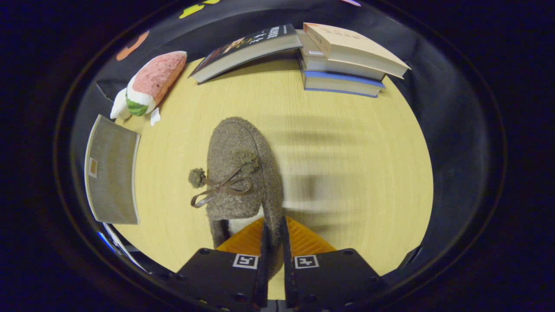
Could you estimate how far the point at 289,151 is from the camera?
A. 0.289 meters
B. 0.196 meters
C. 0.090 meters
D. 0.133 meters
B.
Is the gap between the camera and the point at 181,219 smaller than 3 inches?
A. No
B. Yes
A.
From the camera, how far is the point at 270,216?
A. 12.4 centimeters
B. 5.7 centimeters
A.
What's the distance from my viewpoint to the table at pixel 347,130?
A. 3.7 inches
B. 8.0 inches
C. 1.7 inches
B.
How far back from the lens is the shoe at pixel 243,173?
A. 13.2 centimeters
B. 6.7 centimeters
A.
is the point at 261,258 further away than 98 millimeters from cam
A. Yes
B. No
B.
